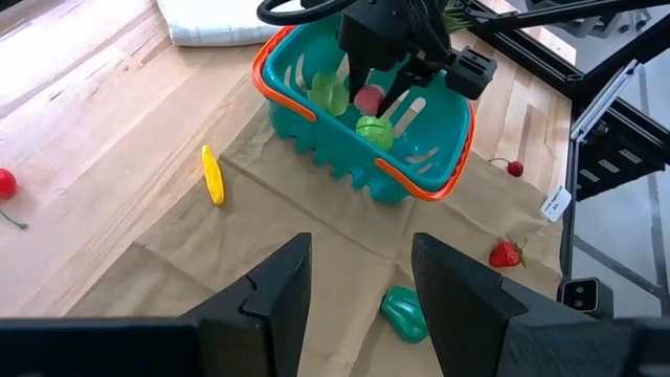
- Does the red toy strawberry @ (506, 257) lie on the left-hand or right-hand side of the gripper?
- right
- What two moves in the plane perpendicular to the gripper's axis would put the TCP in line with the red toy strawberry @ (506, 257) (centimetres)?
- right: 19.5 centimetres, down: 16.0 centimetres
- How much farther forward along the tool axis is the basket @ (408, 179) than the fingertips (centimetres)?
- 20.4 centimetres
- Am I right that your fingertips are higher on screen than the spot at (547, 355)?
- yes
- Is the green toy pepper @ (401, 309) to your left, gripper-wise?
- no
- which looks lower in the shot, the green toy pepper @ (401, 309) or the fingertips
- the green toy pepper @ (401, 309)
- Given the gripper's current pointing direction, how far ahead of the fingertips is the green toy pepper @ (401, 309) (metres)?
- 0.178 metres
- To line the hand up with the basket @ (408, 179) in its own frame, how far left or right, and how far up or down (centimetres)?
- right: 5.6 centimetres, down: 4.2 centimetres
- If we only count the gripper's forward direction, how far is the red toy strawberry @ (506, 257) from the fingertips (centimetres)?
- 26.5 centimetres
